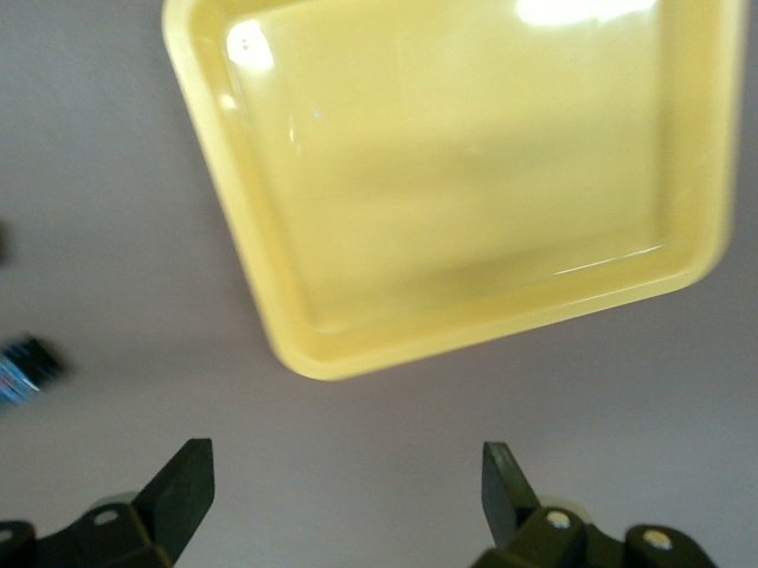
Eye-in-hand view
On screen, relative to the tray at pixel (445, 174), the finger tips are lower.
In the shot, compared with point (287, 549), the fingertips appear higher.
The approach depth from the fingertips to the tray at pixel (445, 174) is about 165 millimeters.
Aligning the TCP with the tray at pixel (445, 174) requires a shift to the right.
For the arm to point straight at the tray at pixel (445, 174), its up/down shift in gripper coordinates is 118 millimeters up.
